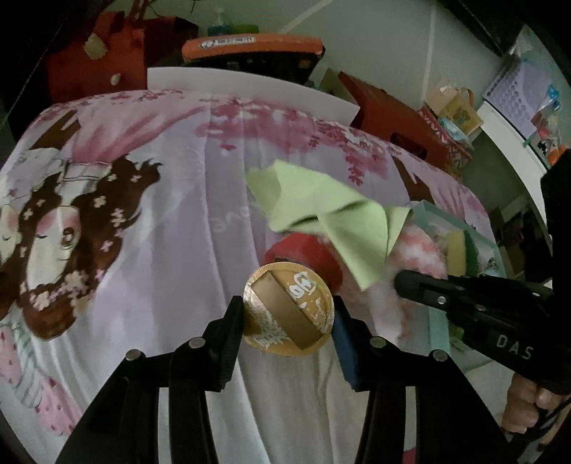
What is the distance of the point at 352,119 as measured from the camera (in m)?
0.365

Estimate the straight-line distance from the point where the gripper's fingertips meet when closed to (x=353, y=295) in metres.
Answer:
0.050

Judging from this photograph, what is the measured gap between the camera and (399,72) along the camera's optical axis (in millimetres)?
475

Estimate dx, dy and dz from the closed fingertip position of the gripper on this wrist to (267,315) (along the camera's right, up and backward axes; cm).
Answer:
(-0.8, 0.0, 2.5)

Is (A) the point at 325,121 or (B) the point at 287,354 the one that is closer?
(B) the point at 287,354

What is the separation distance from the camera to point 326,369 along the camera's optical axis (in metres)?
0.146

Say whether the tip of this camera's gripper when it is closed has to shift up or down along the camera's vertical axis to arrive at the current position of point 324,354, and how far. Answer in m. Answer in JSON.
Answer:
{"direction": "down", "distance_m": 0.049}

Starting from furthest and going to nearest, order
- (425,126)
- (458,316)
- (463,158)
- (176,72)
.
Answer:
1. (463,158)
2. (425,126)
3. (176,72)
4. (458,316)

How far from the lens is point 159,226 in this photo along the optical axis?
6.17 inches

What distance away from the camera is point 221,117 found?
250mm

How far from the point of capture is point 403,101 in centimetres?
57.0

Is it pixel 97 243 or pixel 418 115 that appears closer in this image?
pixel 97 243

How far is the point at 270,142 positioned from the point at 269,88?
0.504 feet

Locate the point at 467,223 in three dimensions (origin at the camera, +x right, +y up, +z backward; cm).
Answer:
(39.7, 4.8, -35.2)

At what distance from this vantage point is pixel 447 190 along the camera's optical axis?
38.0 cm

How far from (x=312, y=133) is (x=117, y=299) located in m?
0.313

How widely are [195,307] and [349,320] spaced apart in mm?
103

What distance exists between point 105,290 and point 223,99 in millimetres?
309

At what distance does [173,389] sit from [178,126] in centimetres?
27.4

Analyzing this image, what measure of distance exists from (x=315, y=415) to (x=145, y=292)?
0.153m

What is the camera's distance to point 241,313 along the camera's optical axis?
107 mm

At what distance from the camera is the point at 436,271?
117 mm

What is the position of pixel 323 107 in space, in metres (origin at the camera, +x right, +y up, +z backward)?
(0.071, 0.254, -0.343)

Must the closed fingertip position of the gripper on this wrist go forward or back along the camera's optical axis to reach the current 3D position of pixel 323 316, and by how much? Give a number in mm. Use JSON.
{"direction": "back", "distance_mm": 29}

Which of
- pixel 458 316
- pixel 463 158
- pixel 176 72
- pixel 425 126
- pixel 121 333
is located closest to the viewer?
pixel 458 316

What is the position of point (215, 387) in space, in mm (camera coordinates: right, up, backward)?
(-24, -49, -62)
